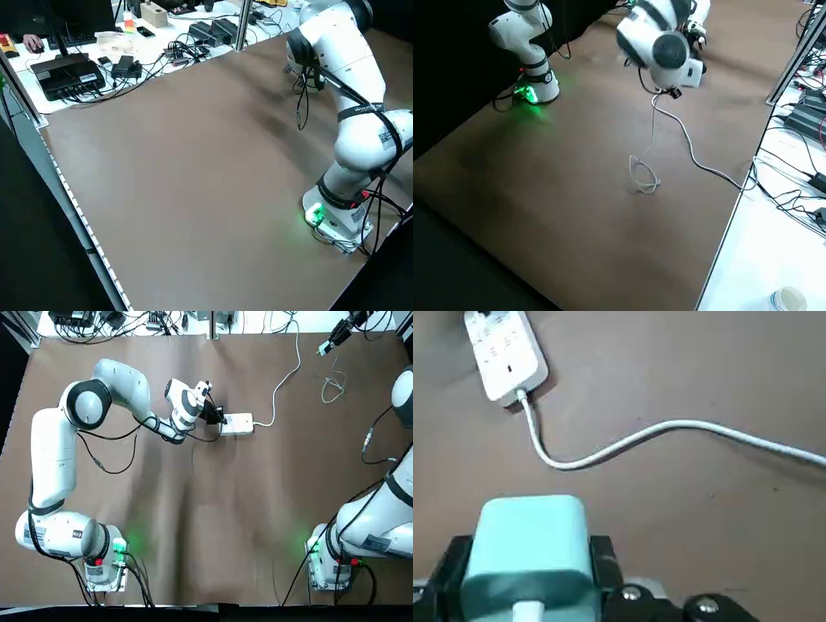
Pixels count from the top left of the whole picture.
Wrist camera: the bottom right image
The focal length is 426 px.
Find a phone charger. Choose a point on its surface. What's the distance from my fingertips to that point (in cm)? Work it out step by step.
Where the fingertips would meet: at (534, 553), depth ~ 15.6 cm
Phone charger: at (531, 561), depth ~ 12.7 cm
Ahead = object depth - fingertip depth = 12.7 - 15.6 = -2.9 cm
Right of the fingertips ~ 0.1 cm
Down from the fingertips ~ -0.8 cm
Total distance = sqrt(ahead**2 + right**2 + down**2) = sqrt((-2.9)**2 + 0.1**2 + (-0.8)**2) = 3.0 cm
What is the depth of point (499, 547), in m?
0.133
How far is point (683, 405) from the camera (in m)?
0.461
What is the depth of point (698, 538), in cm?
41.2
